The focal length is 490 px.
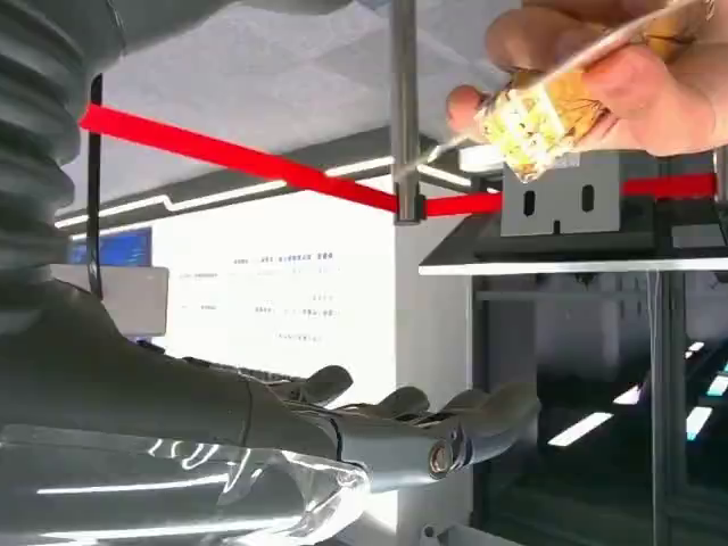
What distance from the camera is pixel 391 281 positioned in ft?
9.238

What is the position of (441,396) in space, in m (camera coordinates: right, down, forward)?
(0.496, 0.779, 3.073)

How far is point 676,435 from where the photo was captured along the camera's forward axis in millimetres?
2897

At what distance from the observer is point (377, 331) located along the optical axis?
2.865 m

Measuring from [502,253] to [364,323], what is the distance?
2.081 meters

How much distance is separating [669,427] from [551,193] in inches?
110.63

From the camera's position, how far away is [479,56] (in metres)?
2.270

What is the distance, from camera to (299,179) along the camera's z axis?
1.046 m

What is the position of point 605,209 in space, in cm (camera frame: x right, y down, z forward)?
(41.2, -10.8, 80.8)

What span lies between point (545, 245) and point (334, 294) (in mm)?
2288

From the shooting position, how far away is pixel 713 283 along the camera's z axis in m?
2.919

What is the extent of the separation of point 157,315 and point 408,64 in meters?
0.945

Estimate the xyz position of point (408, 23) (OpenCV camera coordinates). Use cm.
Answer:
(13.0, -71.0, 139.1)

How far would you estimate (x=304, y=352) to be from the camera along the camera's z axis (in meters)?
3.197

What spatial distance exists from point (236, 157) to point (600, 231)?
26.21 inches

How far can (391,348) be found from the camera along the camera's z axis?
109.79 inches

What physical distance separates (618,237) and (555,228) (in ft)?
0.343

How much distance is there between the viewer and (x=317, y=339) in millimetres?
3137
